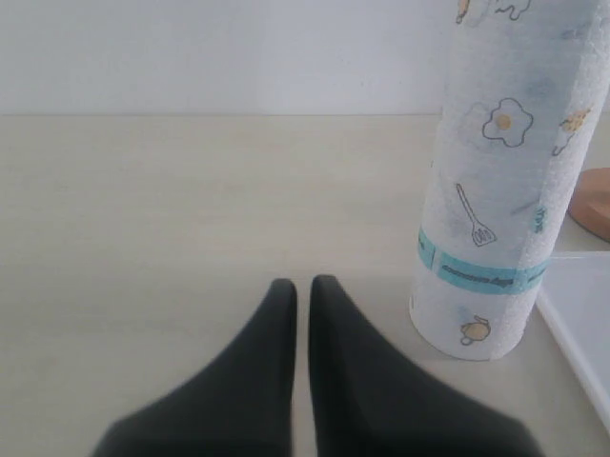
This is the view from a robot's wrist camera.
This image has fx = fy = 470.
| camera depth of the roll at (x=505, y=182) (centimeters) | 25 |
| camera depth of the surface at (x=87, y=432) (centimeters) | 27 |
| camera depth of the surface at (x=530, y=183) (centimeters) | 25 |
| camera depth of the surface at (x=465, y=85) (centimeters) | 24 |
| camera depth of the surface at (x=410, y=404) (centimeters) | 6 |
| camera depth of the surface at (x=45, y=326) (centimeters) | 34 |
